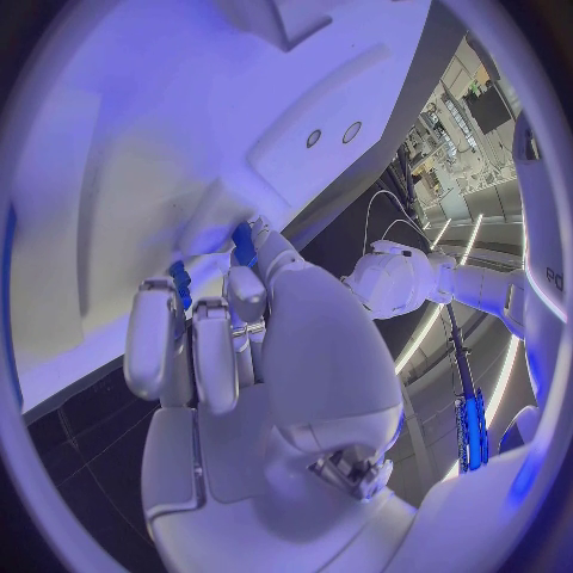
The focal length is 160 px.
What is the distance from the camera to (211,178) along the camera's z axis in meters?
0.075

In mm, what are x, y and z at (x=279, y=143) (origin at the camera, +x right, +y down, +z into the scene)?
(-1, -65, 79)

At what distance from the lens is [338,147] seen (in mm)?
121

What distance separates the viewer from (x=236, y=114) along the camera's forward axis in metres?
0.054

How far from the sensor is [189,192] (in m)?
0.071

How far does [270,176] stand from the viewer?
0.098 meters

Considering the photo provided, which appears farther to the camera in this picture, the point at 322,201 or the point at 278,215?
the point at 322,201

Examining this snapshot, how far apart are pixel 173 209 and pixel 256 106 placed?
5.9 centimetres

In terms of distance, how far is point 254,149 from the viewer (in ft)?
0.257

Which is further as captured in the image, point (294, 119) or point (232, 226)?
point (232, 226)

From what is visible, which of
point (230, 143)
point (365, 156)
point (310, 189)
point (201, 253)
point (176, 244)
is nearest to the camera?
point (230, 143)

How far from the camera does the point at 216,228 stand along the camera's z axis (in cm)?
10.8

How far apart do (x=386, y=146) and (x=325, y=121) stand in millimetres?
255

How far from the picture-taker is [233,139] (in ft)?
0.211

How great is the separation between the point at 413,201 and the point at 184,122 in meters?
0.760

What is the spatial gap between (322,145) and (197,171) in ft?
0.307

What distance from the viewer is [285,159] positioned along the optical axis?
0.094 m

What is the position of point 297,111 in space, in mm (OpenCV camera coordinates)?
(9, -77, 68)

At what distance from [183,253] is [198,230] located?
19mm

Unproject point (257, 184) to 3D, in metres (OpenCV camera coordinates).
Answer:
(-0.017, -0.059, 0.108)

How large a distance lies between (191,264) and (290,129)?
0.116m

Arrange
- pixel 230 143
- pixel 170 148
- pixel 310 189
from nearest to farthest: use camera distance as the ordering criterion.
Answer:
pixel 170 148
pixel 230 143
pixel 310 189

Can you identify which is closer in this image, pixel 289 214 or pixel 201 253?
pixel 201 253
